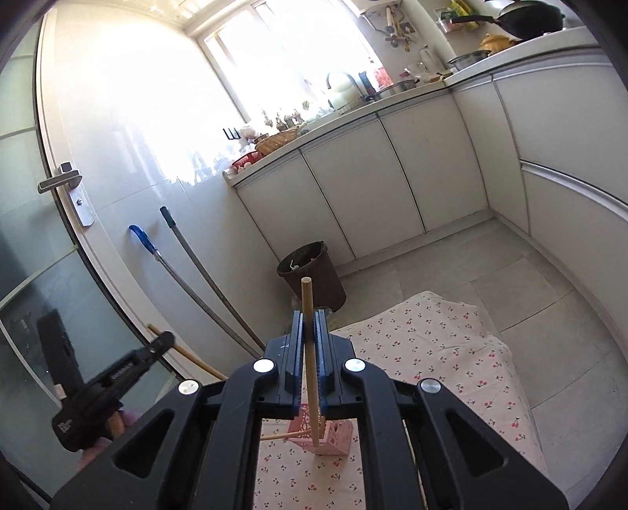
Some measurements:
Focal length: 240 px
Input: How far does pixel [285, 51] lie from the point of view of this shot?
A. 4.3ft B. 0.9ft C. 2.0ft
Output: A
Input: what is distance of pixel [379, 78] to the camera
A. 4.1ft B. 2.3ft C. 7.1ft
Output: A
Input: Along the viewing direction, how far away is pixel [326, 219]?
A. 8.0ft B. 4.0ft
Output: B
